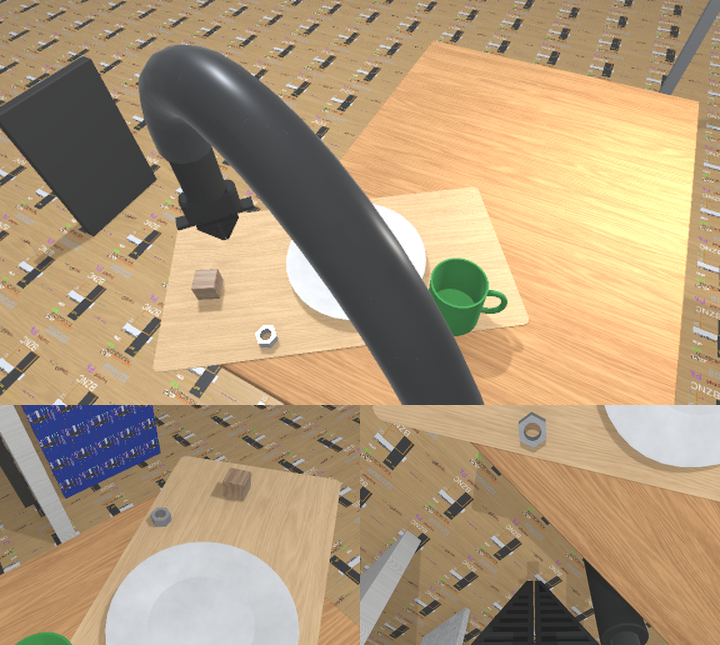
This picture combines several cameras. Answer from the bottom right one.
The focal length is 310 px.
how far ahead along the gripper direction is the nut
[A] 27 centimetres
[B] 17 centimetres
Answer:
A
